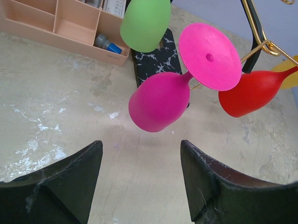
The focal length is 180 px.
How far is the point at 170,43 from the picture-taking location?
542 millimetres

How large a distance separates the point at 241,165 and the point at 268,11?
574mm

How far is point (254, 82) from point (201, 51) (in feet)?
0.682

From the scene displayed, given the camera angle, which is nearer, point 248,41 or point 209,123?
point 209,123

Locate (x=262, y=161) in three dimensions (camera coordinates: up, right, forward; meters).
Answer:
(-0.154, 0.357, 0.574)

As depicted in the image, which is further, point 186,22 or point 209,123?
point 186,22

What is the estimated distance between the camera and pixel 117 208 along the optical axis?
0.355 m

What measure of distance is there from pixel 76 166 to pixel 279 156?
2.367 feet

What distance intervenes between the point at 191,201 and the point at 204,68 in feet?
0.378

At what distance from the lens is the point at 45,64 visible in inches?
15.20

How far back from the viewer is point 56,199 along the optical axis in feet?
0.241

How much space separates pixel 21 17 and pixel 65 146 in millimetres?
278

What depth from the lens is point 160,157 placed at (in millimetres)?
429

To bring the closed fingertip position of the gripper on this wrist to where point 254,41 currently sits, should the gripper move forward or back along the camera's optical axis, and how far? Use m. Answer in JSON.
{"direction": "forward", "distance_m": 0.096}

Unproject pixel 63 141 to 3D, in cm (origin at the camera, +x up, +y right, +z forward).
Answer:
(-5.5, -17.2, 35.3)

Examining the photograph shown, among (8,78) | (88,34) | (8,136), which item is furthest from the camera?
(88,34)

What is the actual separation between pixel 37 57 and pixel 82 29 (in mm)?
119

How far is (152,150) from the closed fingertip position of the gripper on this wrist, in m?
0.285

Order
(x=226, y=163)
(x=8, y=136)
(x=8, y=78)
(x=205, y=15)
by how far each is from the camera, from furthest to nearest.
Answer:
(x=205, y=15), (x=226, y=163), (x=8, y=78), (x=8, y=136)

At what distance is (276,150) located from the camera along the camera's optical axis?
0.620 metres

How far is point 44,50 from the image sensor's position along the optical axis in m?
0.394

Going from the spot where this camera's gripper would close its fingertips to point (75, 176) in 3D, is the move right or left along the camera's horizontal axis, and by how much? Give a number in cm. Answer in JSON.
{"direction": "left", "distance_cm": 3.1}

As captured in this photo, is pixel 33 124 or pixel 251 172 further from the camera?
pixel 251 172

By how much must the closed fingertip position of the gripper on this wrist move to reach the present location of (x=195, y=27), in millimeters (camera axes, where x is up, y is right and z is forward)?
(111, 53, 32)

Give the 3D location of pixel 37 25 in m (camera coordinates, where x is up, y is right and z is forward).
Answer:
(0.189, -0.246, 0.386)

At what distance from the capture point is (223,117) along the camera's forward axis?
0.561m

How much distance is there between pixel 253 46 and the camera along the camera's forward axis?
9.68 inches
